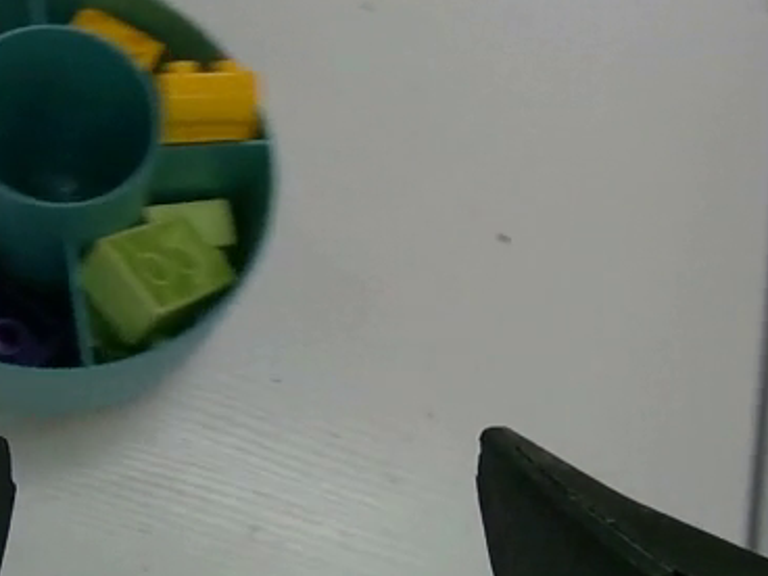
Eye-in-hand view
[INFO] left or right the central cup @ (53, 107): Left.
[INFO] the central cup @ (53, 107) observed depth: 0.282 m.
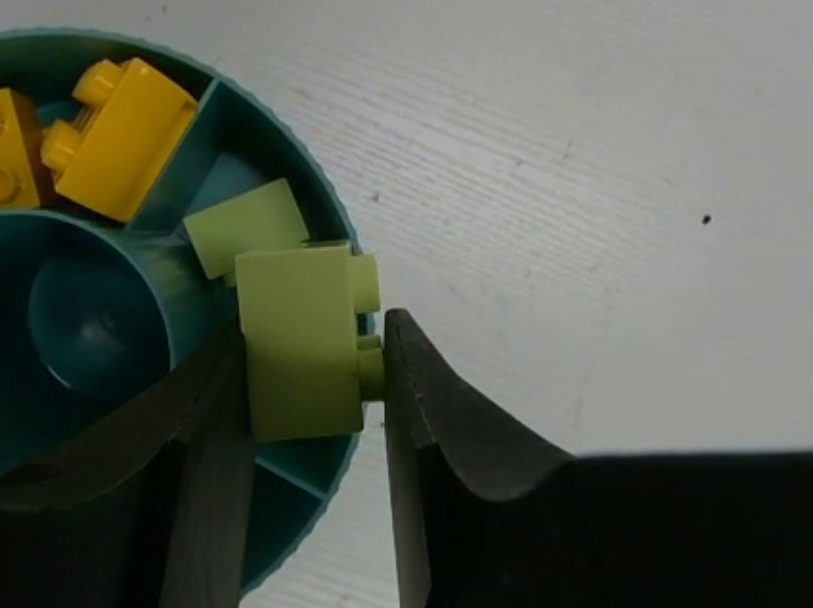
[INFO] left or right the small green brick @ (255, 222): Left.
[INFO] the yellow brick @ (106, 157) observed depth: 0.158 m.
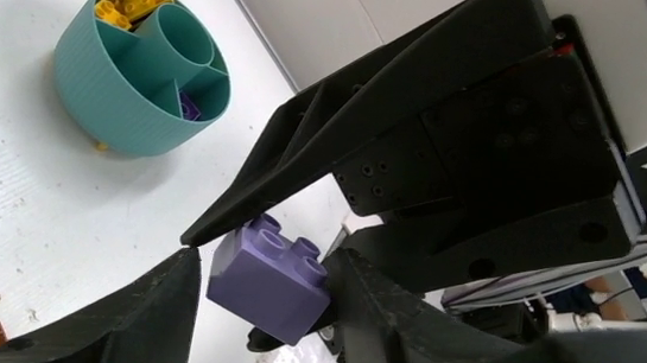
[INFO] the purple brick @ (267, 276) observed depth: 0.135 m.
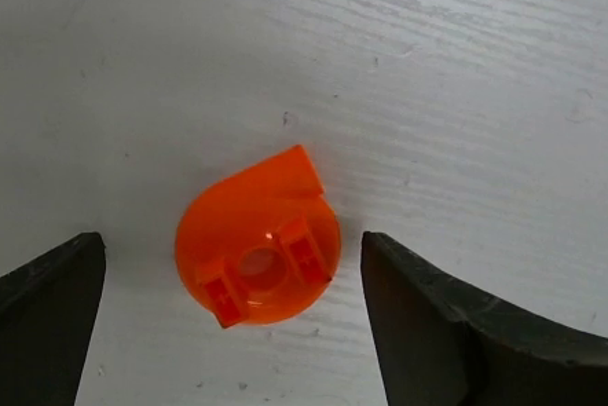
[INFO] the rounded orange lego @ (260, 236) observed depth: 0.141 m.
